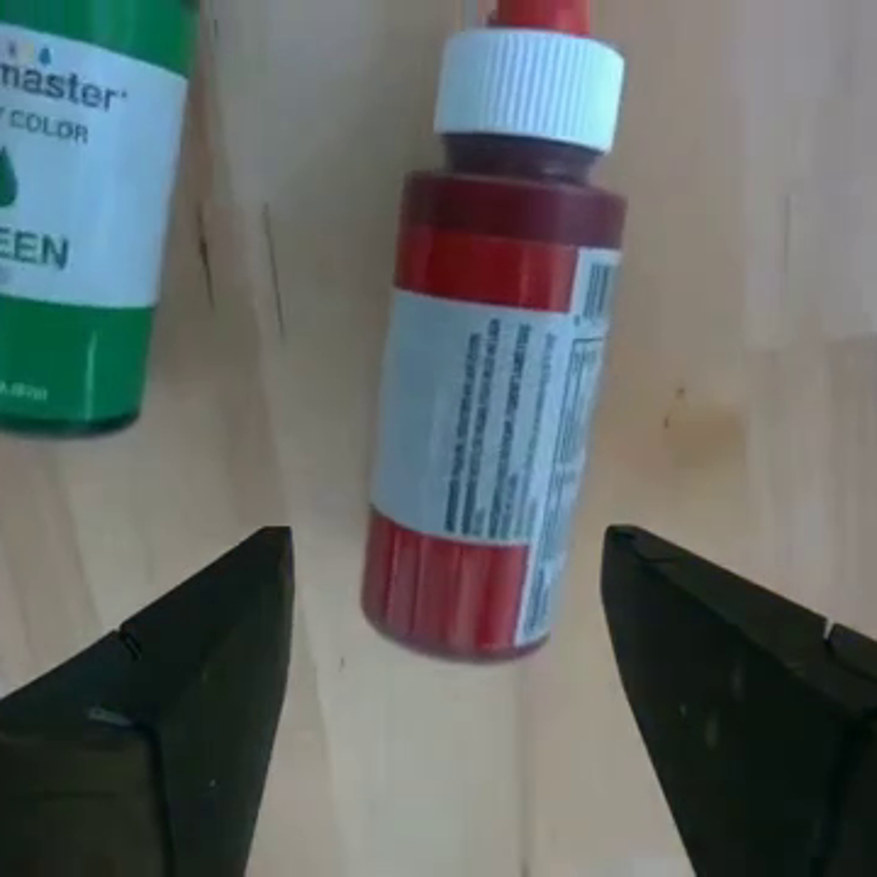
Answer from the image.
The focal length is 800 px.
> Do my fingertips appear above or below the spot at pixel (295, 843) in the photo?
above
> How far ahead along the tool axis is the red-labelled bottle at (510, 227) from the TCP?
1.8 centimetres
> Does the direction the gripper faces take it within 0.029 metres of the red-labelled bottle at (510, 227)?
nope
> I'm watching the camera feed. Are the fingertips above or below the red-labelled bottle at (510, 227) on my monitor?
below
